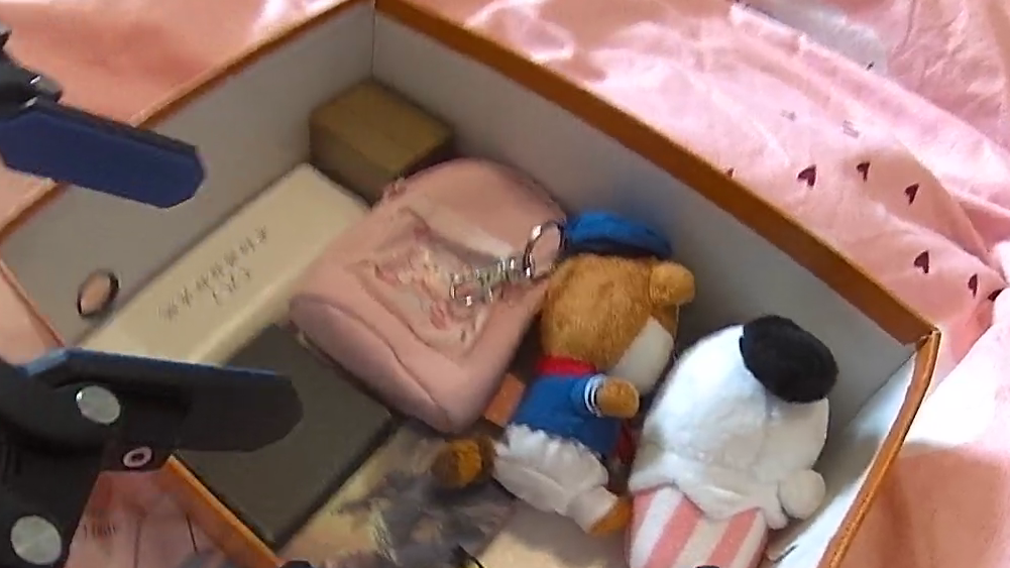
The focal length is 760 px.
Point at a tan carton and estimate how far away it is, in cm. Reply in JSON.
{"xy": [377, 132], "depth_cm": 34.6}
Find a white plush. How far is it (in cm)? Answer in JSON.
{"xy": [731, 445], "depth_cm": 26.6}
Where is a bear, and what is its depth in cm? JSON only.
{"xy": [599, 364], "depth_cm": 29.5}
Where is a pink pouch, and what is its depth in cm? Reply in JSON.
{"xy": [428, 304], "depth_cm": 30.6}
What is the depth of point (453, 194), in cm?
32.9
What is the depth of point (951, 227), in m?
0.395
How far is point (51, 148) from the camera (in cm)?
14.5
